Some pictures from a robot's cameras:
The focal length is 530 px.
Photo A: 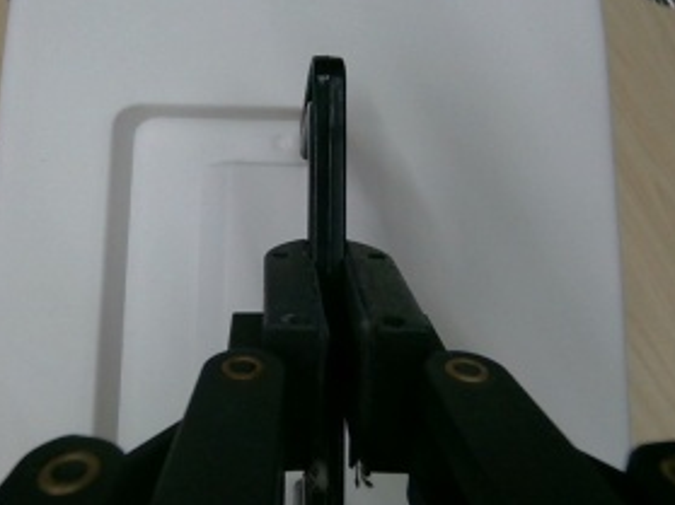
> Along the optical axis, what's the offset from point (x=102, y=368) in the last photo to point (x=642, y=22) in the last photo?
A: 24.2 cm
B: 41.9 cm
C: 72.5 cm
A: 24.2 cm
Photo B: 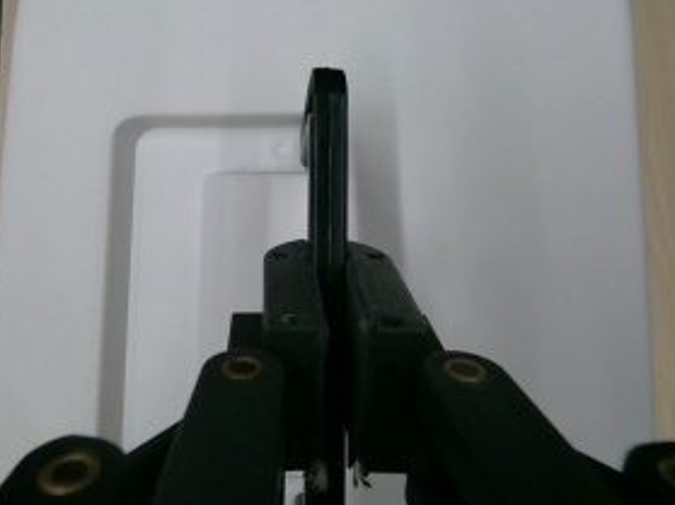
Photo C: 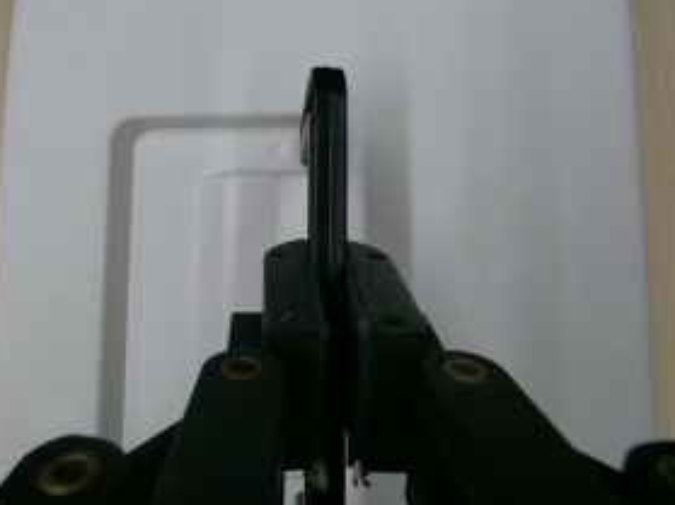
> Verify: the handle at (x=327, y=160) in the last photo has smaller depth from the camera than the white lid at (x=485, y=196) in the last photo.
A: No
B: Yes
B: Yes
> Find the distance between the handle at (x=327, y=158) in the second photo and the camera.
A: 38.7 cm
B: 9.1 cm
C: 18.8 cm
B: 9.1 cm
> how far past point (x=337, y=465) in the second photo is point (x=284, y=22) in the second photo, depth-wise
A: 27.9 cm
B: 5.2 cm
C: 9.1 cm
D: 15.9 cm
B: 5.2 cm
